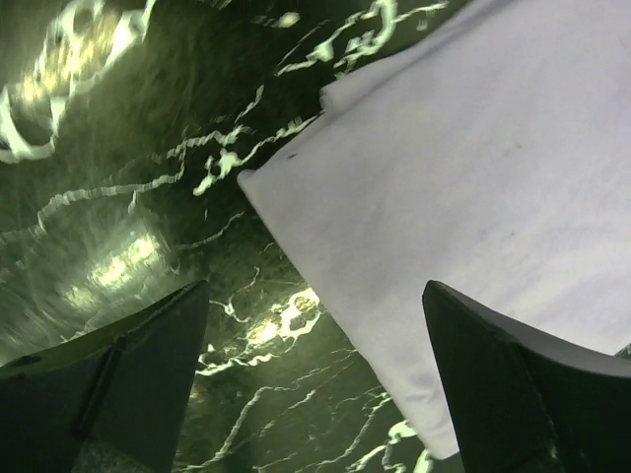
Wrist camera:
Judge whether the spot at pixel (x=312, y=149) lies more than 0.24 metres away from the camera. no
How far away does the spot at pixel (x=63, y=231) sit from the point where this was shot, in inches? 7.0 inches
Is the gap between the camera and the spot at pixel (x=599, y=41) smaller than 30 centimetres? yes
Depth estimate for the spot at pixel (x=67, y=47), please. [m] 0.157 metres
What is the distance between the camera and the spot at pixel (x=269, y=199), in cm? 17.5 centimetres
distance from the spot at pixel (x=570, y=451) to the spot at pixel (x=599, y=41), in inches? 8.1 inches
